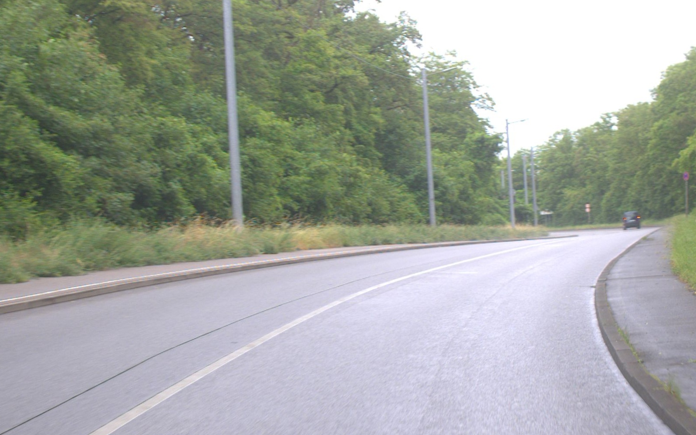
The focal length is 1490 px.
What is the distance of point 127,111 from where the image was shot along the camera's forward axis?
1572 inches

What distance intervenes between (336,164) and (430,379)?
5015 cm

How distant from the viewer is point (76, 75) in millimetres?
35173

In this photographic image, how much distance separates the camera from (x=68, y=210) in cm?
3297

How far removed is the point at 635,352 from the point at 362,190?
5699 centimetres

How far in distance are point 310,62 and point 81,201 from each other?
41.0 m

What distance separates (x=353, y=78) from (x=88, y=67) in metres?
37.8

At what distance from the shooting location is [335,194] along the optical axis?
6382 cm

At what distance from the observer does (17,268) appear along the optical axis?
84.9 ft

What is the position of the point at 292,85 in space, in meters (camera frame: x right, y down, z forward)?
(-2.78, -6.51, 73.94)

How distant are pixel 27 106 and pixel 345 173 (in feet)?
104

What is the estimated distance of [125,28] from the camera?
49.0 m

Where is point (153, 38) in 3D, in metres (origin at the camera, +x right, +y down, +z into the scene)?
(-6.82, -6.25, 52.27)

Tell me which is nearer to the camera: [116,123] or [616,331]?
[616,331]

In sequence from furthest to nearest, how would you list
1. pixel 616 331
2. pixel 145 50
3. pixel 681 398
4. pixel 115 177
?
1. pixel 145 50
2. pixel 115 177
3. pixel 616 331
4. pixel 681 398

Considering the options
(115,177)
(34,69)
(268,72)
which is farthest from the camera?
(268,72)

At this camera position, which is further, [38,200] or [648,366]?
[38,200]

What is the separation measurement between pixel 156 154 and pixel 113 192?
8.94m

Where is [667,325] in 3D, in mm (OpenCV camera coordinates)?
(3564, 1205, 16724)

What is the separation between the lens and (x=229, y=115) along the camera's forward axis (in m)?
52.2

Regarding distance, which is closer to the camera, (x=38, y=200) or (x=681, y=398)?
(x=681, y=398)

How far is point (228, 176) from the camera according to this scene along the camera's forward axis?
47.4 meters

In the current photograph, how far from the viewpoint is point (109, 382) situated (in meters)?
12.3
